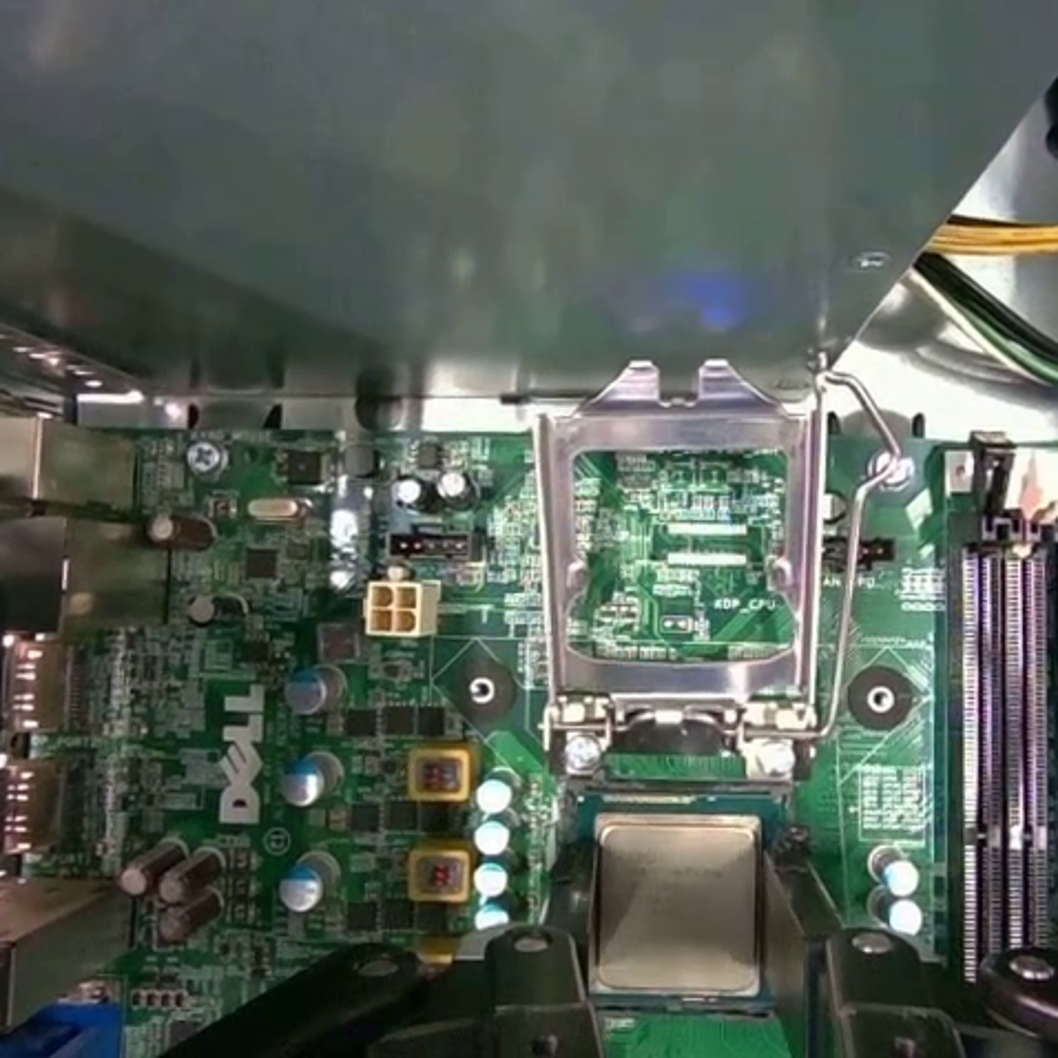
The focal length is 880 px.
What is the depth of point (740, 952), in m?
0.15
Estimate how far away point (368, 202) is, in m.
0.09
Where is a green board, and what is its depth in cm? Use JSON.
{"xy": [255, 658], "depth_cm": 16.9}
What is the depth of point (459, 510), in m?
0.17
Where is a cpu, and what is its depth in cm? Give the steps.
Location: (678, 910)
Opposite edges: (675, 996), (679, 815)
Size in pixels = sqrt((679 - 675)^2 + (996 - 815)^2) = 181 px
True size: about 3.2 cm
Distance from the camera = focal length * true size / size in pixels = 880 * 3.2 / 181 = 15.6 cm
